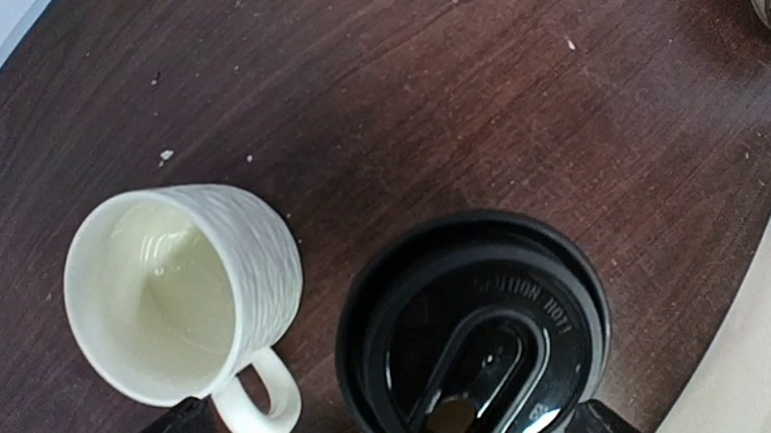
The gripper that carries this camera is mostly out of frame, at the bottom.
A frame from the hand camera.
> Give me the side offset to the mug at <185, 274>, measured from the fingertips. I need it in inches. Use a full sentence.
The side-to-side move that centers the gripper on the mug at <185, 274> is 5 inches left.
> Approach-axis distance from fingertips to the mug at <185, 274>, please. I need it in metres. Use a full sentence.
The approach depth from the fingertips to the mug at <185, 274> is about 0.13 metres.
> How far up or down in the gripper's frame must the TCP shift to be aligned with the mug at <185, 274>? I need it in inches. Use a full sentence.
In the gripper's own frame, the vertical correction needed to align with the mug at <185, 274> is 2 inches down.
